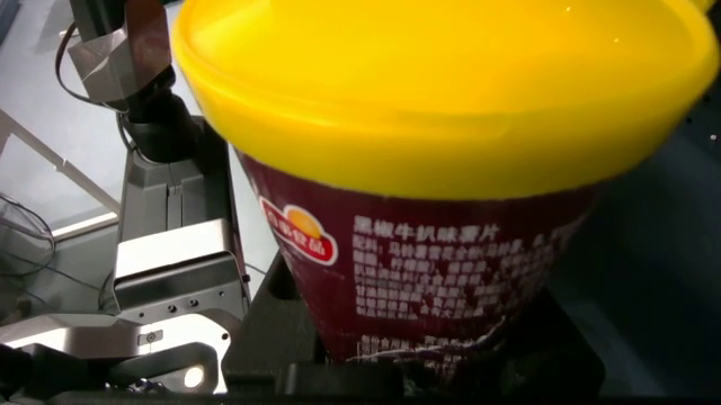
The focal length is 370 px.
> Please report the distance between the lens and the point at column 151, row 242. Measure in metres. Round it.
~0.45 metres
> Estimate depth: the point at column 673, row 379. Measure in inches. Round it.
~9 inches
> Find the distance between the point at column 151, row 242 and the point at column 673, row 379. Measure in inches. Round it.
~20 inches
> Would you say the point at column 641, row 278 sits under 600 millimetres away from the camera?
yes
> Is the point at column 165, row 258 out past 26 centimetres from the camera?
yes
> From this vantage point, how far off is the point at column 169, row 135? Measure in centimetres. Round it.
~49 centimetres
